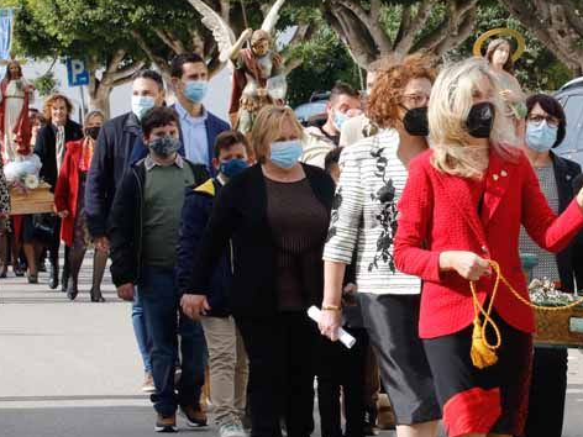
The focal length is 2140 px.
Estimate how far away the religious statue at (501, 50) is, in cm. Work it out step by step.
Edges: (478, 34), (519, 57)
Real size: about 24.2 cm
Size in pixels = sqrt((519 - 478)^2 + (57 - 34)^2) = 47 px
Distance = focal length * real size / size in pixels = 2140 * 24.2 / 47 = 1101.9 cm
